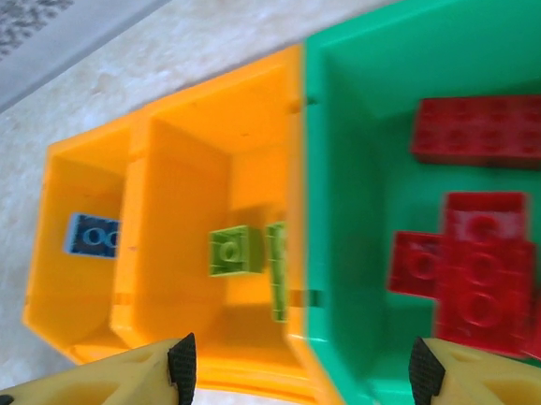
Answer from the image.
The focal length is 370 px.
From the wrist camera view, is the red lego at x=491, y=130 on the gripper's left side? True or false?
false
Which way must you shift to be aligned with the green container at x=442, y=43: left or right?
right
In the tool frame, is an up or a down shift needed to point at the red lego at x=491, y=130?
In the gripper's frame, pointing straight at the red lego at x=491, y=130 requires the gripper to move up.
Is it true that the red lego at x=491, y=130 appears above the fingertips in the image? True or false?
True.
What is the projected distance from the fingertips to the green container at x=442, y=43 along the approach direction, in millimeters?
Around 112 millimeters forward.
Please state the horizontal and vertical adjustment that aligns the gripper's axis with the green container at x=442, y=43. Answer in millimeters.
It's 63 millimeters right and 72 millimeters up in the gripper's frame.
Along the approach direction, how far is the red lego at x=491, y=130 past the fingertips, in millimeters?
That'd be 111 millimeters.
